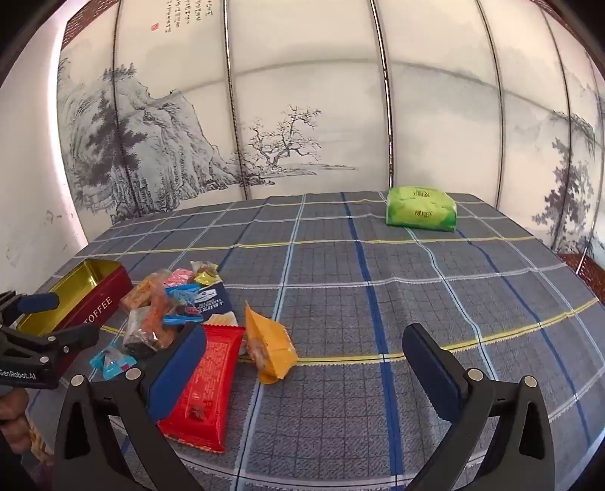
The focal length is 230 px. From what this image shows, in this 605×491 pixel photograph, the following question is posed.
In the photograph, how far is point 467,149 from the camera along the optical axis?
604 millimetres

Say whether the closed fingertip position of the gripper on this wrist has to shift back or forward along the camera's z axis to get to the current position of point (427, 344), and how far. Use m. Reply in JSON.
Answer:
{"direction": "back", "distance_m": 0.051}

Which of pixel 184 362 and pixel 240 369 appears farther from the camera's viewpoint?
pixel 240 369

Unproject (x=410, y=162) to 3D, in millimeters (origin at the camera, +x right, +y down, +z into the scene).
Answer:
(349, -306, 660)

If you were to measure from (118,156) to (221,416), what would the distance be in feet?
3.33

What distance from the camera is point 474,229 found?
14.49 inches

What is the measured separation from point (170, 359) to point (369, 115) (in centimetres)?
75.7

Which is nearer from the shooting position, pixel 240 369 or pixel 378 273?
pixel 240 369

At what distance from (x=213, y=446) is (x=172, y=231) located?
0.51m

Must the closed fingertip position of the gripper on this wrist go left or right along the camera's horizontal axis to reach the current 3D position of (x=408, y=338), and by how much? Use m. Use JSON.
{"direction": "right", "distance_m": 0.047}

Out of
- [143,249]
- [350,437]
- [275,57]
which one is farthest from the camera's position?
[275,57]

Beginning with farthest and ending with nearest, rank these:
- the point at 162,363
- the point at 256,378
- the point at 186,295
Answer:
1. the point at 186,295
2. the point at 256,378
3. the point at 162,363

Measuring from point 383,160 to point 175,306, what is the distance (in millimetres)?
701

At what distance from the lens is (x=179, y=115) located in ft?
2.03

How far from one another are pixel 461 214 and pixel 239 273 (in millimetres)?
483

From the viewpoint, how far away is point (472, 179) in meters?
0.66

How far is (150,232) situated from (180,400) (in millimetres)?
545

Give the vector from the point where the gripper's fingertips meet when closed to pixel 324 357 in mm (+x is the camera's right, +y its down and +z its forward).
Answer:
(17, 52, 62)

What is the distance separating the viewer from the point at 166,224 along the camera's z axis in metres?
0.57

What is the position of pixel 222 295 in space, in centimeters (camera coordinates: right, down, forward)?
(-9.3, 4.4, 25.3)

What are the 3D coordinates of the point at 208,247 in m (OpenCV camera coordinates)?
(-0.175, -0.016, 0.404)

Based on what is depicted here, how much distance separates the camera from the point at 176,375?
0.07 metres

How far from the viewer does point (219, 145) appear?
69.3 centimetres

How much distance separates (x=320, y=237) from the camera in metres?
0.39

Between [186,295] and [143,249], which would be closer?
[186,295]

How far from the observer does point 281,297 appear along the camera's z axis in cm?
26.9

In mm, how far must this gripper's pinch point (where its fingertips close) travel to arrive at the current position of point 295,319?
110
